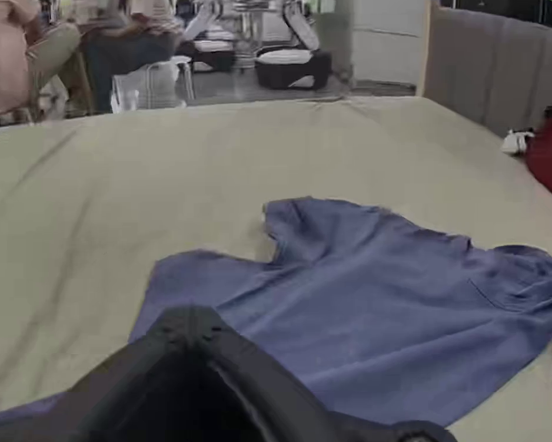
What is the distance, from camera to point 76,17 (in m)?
1.30

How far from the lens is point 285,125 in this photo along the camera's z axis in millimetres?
837

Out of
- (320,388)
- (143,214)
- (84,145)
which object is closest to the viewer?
(320,388)

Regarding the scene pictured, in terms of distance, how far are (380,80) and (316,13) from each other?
0.97 metres

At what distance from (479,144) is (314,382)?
84.0 cm

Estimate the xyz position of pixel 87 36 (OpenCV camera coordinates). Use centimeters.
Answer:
(-103.5, -104.4, 148.4)

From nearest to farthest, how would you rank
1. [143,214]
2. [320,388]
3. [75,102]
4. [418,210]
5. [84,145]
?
1. [320,388]
2. [143,214]
3. [418,210]
4. [84,145]
5. [75,102]

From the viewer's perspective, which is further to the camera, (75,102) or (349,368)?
(75,102)

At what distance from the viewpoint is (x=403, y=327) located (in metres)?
0.36

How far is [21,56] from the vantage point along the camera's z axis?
917mm

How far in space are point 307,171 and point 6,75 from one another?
1146 millimetres

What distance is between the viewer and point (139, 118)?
83.7 centimetres

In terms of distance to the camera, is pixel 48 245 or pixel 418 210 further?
pixel 418 210

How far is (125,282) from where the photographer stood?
37.0 cm

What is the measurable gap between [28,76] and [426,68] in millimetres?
1562

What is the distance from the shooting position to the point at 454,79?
1.02m

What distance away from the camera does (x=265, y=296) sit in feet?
1.21

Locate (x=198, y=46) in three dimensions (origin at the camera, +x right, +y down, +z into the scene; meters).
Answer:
(-0.771, -1.865, 3.182)

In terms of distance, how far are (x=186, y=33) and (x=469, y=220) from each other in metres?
3.60

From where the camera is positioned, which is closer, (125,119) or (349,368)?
(349,368)

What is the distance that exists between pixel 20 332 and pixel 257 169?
1.583ft

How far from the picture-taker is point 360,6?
266.7 centimetres

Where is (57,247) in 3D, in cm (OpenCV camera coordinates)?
(-29.5, 4.7, 39.5)
